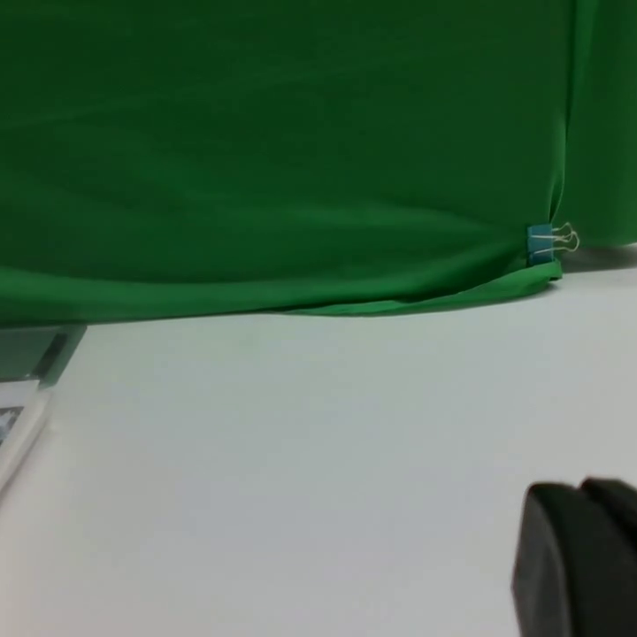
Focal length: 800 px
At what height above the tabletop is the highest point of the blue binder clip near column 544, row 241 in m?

0.046 m

